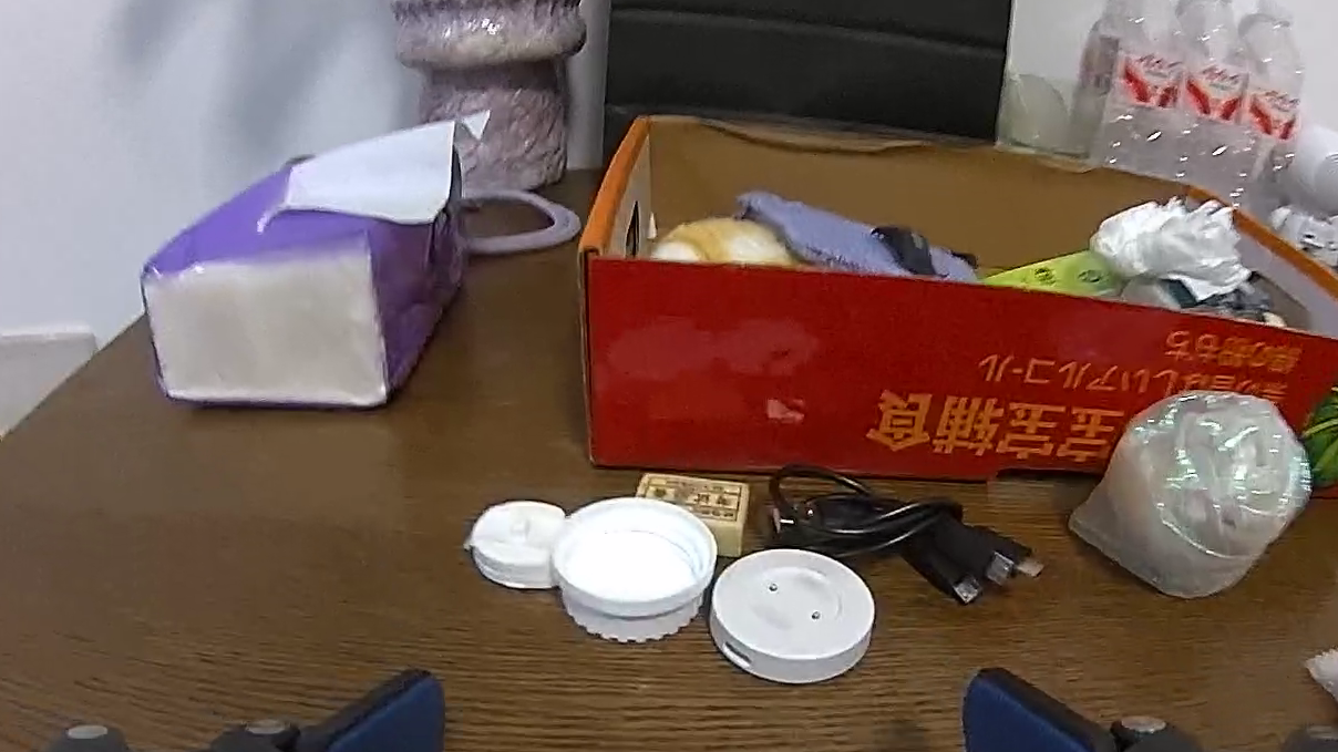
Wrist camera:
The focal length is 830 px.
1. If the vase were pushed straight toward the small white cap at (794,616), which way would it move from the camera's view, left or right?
right
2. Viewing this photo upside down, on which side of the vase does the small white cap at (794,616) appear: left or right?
left
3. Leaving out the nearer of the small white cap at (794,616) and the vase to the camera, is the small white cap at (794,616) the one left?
no
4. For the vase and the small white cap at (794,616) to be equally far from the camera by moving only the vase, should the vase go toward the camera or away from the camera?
toward the camera
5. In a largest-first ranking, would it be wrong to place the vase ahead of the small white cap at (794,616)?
no
